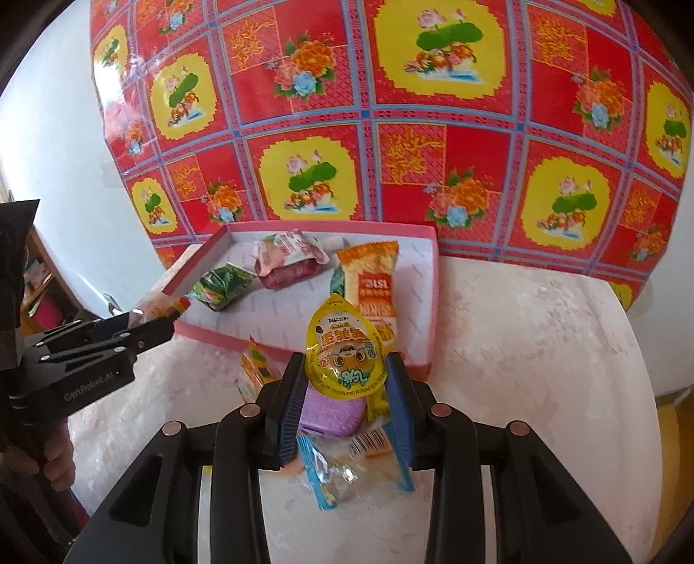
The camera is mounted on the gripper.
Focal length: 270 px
Would you say pixel (x=435, y=68) or pixel (x=368, y=182) is farther from the camera?
=> pixel (x=368, y=182)
Would you say pixel (x=375, y=224) or pixel (x=370, y=304) is farther from the camera?
=> pixel (x=375, y=224)
Would you say pixel (x=282, y=453) or pixel (x=229, y=347) is farther from the camera?
=> pixel (x=229, y=347)
depth of pixel (x=211, y=132)
=> 0.245 m
I'd like to know the distance between pixel (x=229, y=347) and pixel (x=211, y=132).
=> 0.246 m
How distant is pixel (x=368, y=182) from pixel (x=370, y=304)?
=> 0.140 m
